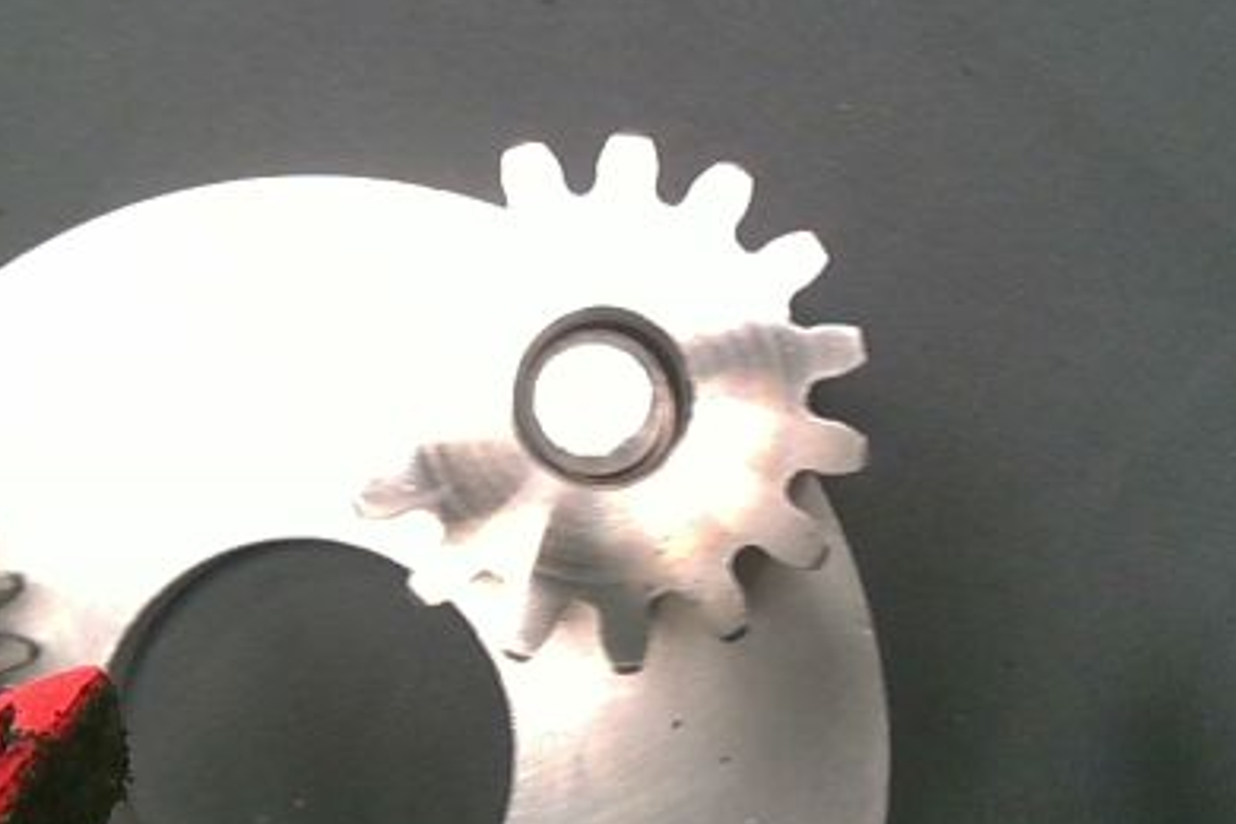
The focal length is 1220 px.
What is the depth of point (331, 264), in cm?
14.5
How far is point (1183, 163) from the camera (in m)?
0.153
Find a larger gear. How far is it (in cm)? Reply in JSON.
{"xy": [632, 451], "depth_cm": 11.7}
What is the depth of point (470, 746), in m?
0.147
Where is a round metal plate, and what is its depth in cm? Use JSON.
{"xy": [182, 388], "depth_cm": 14.4}
